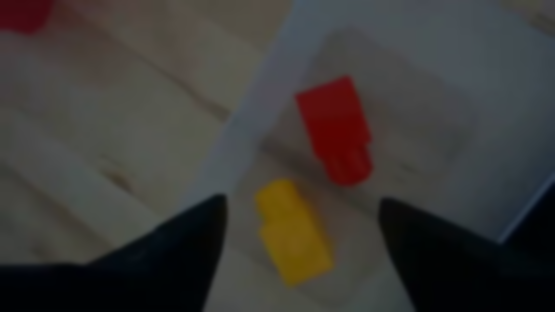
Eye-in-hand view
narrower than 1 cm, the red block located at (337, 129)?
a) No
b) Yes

a

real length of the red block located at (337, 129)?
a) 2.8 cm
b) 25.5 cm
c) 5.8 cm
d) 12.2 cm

c

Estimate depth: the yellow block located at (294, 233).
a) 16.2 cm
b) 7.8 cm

a

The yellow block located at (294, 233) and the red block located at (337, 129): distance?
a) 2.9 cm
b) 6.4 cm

b

